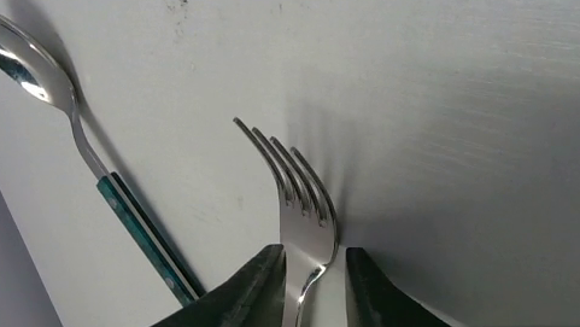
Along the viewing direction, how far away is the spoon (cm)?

It's 20.1 centimeters away.

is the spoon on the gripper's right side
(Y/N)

N

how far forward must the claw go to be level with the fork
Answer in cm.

Approximately 1.3 centimeters.

